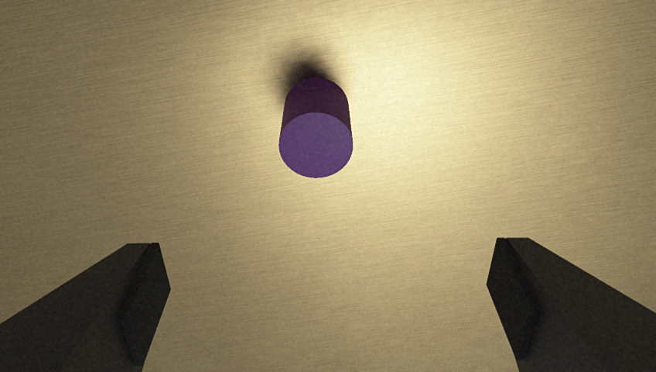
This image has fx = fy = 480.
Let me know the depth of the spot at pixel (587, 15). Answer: About 191 mm
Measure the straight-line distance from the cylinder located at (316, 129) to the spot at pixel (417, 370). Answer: About 204 mm
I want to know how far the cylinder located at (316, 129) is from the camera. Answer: About 178 mm
